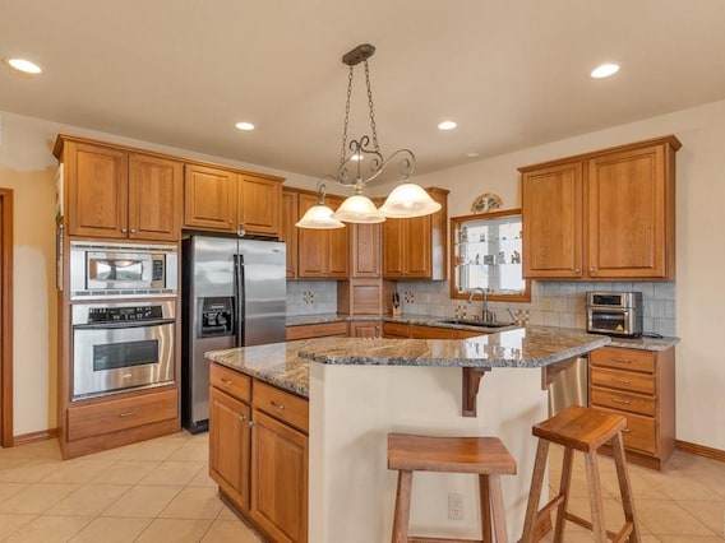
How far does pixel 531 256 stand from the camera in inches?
148

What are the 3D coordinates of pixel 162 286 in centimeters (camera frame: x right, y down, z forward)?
(-167, 12, 347)

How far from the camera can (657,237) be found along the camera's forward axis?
302 cm

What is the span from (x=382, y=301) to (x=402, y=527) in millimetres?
3841

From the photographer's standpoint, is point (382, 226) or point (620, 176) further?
point (382, 226)

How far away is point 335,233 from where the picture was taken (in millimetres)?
5062

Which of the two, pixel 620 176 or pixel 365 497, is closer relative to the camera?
pixel 365 497

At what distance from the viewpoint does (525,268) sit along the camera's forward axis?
3.84m

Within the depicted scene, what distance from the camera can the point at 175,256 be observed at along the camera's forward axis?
3.55 meters

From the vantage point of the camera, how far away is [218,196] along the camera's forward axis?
384cm

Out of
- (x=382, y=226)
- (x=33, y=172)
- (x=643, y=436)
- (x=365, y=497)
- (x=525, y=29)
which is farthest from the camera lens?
(x=382, y=226)

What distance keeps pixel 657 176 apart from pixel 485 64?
1615 mm

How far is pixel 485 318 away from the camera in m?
4.33

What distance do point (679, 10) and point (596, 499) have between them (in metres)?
2.28

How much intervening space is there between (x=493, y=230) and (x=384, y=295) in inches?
62.7

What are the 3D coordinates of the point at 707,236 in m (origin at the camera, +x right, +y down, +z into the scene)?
(2.60, -0.26, 3.08)

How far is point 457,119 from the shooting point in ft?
11.0

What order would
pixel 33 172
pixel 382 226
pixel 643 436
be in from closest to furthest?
pixel 643 436
pixel 33 172
pixel 382 226

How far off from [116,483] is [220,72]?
2749 millimetres

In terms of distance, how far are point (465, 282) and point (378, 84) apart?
8.89 ft

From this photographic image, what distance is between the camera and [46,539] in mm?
2137

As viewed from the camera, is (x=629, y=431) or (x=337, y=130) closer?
(x=629, y=431)

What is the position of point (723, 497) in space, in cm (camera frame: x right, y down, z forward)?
(221, 139, 251)
